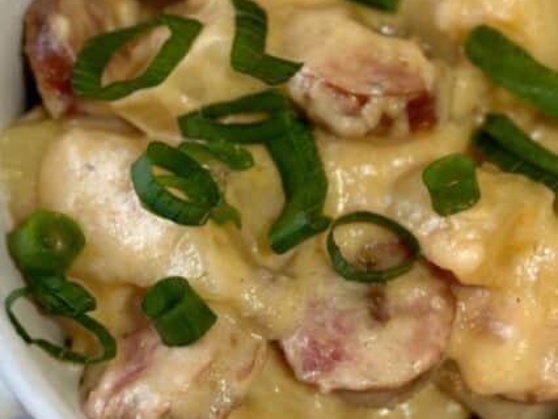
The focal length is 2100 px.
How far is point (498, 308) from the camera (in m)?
0.310
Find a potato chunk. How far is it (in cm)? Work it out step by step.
Position in the image: (151, 236)
Endpoints: (43, 159), (290, 322)
Size in pixels = sqrt((290 - 43)^2 + (322 - 159)^2) = 296 px
Actual size: about 4.4 cm
Distance = focal length * actual size / size in pixels = 2100 * 4.4 / 296 = 31.2 cm
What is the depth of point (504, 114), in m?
0.323
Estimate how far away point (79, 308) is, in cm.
31.5
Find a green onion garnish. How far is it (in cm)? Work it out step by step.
Position in the image: (282, 153)
Endpoints: (231, 101), (325, 228)
Size in pixels = sqrt((325 - 231)^2 + (228 - 101)^2) = 158 px
Actual size: about 2.4 cm
Distance = focal length * actual size / size in pixels = 2100 * 2.4 / 158 = 31.9 cm
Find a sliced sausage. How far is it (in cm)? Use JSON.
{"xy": [173, 386], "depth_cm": 30.4}
